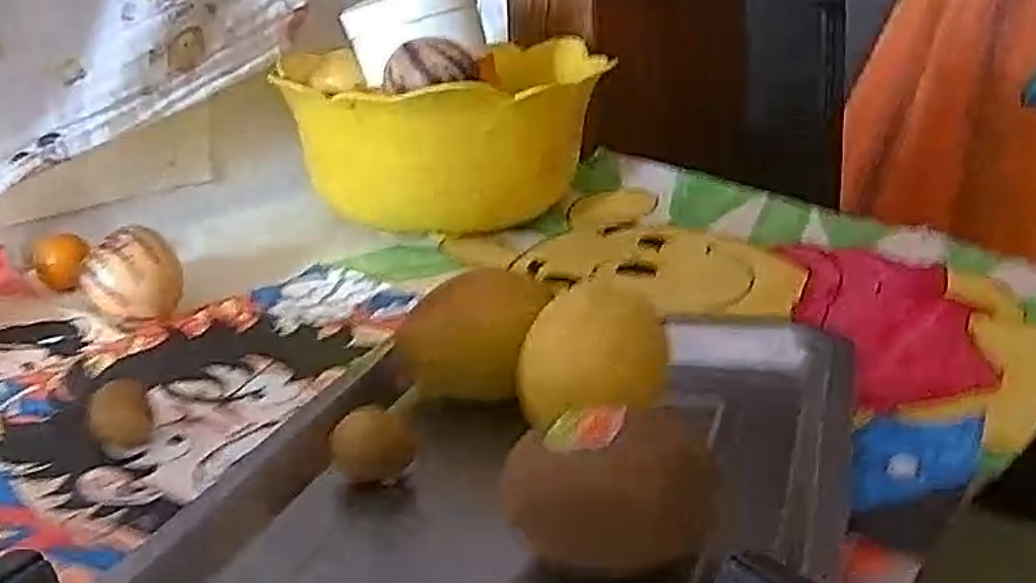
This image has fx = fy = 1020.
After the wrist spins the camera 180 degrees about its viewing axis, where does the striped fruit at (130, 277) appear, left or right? Right
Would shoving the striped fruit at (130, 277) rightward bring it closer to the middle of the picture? Yes
